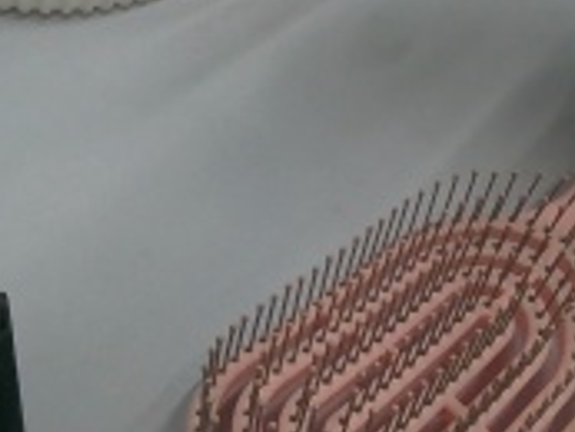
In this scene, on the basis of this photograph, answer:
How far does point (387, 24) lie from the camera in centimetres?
30.0

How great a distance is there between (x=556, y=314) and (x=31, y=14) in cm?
20.6

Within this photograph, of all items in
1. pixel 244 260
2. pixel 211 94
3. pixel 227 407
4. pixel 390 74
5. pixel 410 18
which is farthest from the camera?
pixel 410 18

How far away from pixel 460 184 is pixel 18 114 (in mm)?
142

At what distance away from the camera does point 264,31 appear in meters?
0.283

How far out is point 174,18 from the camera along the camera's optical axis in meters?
0.280

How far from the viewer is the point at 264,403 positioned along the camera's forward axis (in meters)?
0.159

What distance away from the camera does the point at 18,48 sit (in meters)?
0.253

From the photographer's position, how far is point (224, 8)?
0.290 m

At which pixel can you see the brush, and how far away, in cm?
[433,387], 16.6 cm

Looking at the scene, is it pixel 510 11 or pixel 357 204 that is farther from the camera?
pixel 510 11

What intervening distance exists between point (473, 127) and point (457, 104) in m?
0.013

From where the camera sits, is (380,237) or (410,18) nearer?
(380,237)

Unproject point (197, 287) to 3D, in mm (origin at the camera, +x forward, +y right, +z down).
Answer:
(192, -24, 19)

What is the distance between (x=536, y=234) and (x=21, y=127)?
0.512ft

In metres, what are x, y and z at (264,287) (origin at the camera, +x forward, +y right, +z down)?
(0.195, -0.006, 0.020)

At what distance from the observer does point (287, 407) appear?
16.2cm

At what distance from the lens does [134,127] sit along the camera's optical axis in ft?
0.766
